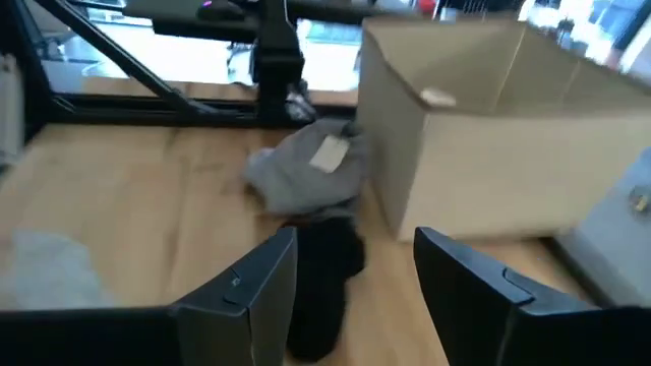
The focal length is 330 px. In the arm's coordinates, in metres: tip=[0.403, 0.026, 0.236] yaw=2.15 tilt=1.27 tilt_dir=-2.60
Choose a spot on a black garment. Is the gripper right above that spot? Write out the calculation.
Black garment: pixel (320, 269)
Spot straight below the gripper: below the picture
Offset right in the picture ~ 0.000 m
Offset up in the picture ~ 0.130 m
Picture right, in the arm's axes = (cos(yaw), sin(yaw)) = (cos(2.15), sin(2.15)) = (-0.547, 0.837)
Picture up, in the arm's axes = (-sin(yaw), cos(yaw)) = (-0.837, -0.547)
Move = offset right * picture right + offset up * picture up = 0.000 * (-0.547, 0.837) + 0.130 * (-0.837, -0.547) = (-0.109, -0.071) m
Target = tip + move = (0.403, 0.026) + (-0.109, -0.071) = (0.294, -0.045) m
Length of the move = sqrt((-0.109)**2 + (-0.071)**2) = 0.130 m
Lined up (within 0.02 m)? 0.130 >= 0.02, so no
